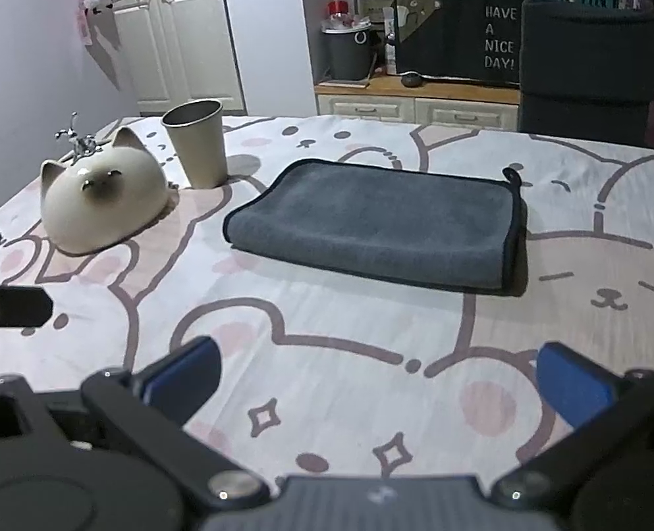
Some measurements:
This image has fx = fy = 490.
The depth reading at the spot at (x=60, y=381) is 42 cm.
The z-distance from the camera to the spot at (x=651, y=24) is 91 cm.
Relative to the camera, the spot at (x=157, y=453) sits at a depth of 7 cm.
